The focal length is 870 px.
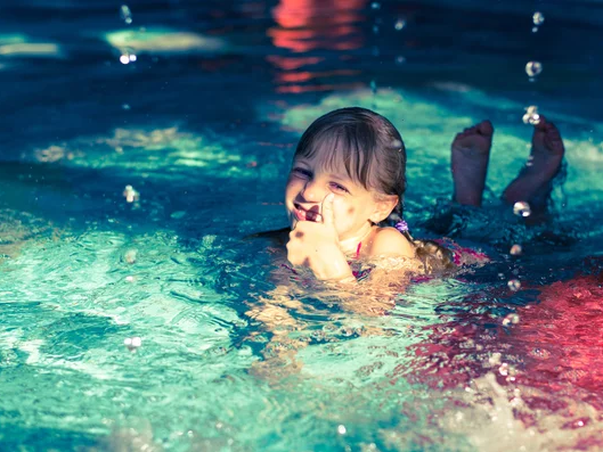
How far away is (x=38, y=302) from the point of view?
2661mm

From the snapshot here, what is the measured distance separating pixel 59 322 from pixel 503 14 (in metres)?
5.80

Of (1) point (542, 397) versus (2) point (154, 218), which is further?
(2) point (154, 218)

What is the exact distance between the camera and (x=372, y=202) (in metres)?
2.69

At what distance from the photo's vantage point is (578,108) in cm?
514

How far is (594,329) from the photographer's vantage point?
7.82 feet

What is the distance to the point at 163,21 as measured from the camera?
6.97 meters

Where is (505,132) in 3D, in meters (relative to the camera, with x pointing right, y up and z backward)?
(1.12, 0.51, -4.78)

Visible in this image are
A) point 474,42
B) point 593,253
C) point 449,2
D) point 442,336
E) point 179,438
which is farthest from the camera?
point 449,2

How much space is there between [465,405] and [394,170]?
887mm

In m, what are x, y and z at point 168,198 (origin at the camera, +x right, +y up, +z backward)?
(-0.57, 0.12, -3.75)

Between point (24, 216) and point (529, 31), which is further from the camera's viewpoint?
point (529, 31)

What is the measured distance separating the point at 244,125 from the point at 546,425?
3.14 meters

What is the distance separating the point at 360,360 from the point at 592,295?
2.58 feet

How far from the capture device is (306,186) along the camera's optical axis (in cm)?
254

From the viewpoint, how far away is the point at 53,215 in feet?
11.3

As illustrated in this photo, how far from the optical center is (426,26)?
6.93 metres

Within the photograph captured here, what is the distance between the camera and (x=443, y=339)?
7.72 ft

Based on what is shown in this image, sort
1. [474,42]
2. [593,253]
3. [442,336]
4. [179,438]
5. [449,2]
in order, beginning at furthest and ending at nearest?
[449,2]
[474,42]
[593,253]
[442,336]
[179,438]

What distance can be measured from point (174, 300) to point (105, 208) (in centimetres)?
104

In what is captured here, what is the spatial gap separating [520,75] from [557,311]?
3.50 metres

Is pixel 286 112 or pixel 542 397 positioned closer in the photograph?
pixel 542 397

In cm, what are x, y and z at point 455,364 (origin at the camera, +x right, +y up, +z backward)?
(39, -35, -221)
